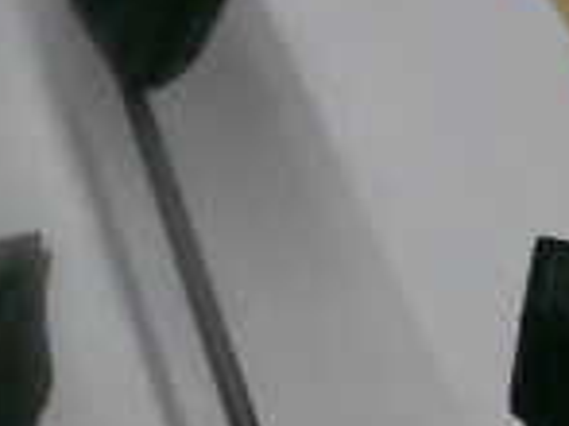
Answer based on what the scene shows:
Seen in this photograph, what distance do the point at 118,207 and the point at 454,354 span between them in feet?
0.424

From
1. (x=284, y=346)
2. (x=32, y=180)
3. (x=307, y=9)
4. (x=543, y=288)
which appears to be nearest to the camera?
(x=543, y=288)

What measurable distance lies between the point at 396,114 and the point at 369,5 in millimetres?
60

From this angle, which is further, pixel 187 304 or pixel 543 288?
pixel 187 304

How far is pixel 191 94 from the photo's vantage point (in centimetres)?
29.1

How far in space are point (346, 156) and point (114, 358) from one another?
0.133m

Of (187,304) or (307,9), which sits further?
(307,9)

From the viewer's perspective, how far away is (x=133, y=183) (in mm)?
256

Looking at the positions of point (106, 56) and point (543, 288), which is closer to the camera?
point (543, 288)

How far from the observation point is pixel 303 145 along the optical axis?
0.310m

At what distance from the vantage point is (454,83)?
1.275 feet

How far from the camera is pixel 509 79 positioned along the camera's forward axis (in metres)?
0.418

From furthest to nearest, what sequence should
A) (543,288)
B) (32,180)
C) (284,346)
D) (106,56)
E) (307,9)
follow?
(307,9) > (284,346) > (32,180) > (106,56) > (543,288)

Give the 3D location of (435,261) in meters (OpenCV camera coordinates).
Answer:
(0.055, 0.018, 0.317)

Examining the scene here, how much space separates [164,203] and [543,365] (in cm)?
17.0

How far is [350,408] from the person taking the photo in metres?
0.259

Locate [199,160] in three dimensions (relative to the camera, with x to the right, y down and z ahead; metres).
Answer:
(-0.029, -0.017, 0.276)

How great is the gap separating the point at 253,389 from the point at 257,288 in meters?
0.034

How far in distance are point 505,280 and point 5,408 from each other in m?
0.280

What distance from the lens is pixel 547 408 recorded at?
0.098m

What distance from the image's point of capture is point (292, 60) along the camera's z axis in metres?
0.332

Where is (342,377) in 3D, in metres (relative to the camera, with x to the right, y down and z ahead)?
(0.017, 0.051, 0.263)

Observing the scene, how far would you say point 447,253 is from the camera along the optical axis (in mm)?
323
